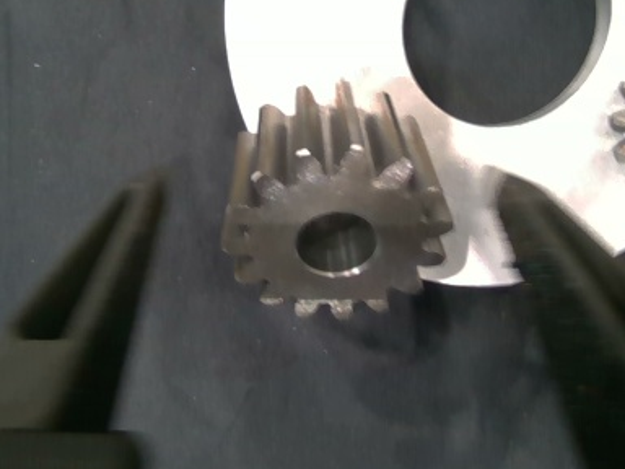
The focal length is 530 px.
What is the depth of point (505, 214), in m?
0.119
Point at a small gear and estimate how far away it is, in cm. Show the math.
Location: (310, 181)
Edge pixels: (234, 183), (450, 220)
Apparent size = sqrt((450 - 234)^2 + (220 - 183)^2) = 219 px
Real size ≈ 4.4 cm
Distance from the camera = focal length * real size / apparent size = 530 * 4.4 / 219 = 10.6 cm
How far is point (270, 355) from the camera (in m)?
0.164
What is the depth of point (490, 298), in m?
0.156
